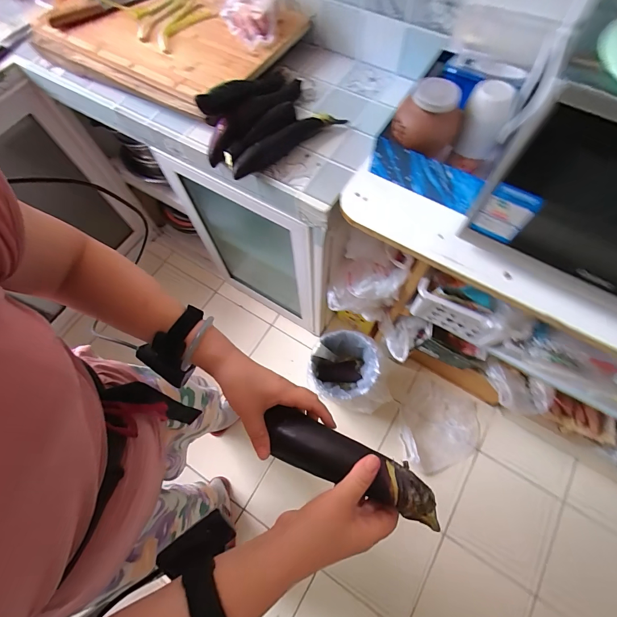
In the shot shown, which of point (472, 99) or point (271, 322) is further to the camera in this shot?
point (271, 322)

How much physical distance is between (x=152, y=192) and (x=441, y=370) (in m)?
1.199

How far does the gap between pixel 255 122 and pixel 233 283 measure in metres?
0.799

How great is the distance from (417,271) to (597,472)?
3.330 ft

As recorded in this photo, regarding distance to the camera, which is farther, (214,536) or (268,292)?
(268,292)

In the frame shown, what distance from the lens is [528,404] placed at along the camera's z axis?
95.0cm

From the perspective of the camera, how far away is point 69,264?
0.351 metres

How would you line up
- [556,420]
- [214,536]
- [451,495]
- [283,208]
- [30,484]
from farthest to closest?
1. [451,495]
2. [556,420]
3. [283,208]
4. [214,536]
5. [30,484]

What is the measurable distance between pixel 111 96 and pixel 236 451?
109.0 cm

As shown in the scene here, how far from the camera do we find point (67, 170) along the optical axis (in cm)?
107.4

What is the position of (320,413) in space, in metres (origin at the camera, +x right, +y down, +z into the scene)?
(0.014, 0.126, 0.389)

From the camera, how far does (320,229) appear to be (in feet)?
2.158

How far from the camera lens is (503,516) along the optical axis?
1077mm

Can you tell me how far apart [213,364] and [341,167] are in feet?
1.500

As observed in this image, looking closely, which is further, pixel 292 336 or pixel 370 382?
pixel 292 336

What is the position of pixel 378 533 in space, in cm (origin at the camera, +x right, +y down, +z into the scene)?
(6.6, 21.5, 31.0)

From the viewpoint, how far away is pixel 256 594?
261 millimetres

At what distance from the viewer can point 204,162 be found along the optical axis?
67.9 cm

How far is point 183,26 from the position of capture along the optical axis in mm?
731

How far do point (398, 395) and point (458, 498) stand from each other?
38.2 cm

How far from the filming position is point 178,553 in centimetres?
30.5

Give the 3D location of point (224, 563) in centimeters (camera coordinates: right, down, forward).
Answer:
(-7.3, 22.1, 28.2)

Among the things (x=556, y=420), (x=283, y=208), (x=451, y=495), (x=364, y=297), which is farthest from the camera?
(x=451, y=495)
